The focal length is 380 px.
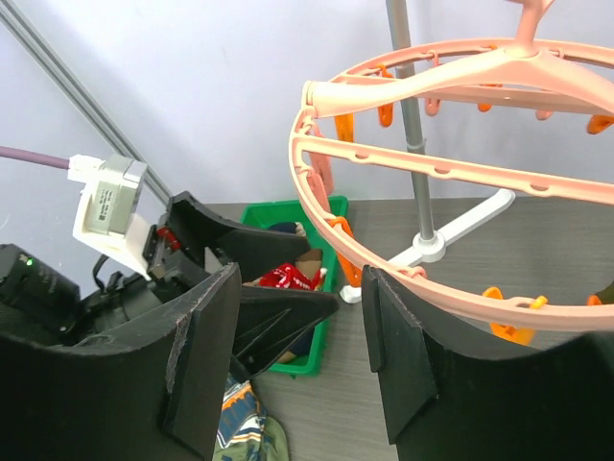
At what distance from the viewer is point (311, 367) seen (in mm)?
573

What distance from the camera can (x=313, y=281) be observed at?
673 millimetres

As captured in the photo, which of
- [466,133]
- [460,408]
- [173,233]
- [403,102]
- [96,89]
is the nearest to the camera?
[460,408]

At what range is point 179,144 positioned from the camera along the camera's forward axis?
2.880ft

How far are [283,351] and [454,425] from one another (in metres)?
0.21

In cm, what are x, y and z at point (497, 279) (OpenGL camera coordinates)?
(31.6, -8.4, -62.5)

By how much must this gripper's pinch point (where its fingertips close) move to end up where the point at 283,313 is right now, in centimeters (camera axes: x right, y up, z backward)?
(-1.4, -3.9, -10.5)

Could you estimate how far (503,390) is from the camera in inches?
1.96

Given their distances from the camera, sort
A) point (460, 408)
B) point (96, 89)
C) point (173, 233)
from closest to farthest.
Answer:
point (460, 408) → point (173, 233) → point (96, 89)

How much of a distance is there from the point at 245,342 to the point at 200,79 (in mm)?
609

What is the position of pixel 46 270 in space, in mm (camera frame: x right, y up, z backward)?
(-165, -26, -235)

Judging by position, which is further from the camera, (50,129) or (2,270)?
(50,129)

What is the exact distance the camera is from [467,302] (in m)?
0.18

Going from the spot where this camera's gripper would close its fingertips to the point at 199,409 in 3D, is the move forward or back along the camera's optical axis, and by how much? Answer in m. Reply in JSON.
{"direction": "back", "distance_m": 0.053}

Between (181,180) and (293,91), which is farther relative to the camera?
(181,180)

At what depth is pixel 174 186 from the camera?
1022mm

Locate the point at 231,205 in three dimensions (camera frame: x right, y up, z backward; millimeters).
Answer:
(-203, 66, -993)

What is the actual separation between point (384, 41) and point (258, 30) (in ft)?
0.67

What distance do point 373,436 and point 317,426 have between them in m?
0.09

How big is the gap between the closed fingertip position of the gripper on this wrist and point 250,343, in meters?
0.12

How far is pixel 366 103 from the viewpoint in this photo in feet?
0.97

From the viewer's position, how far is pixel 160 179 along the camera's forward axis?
3.309ft

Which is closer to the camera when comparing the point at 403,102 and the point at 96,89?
the point at 403,102

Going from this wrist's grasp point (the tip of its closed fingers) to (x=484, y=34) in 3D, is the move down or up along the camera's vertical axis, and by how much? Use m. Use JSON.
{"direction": "up", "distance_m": 0.287}

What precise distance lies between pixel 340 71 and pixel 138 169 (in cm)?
47.3

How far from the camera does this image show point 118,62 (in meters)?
0.74

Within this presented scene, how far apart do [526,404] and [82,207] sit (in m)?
0.24
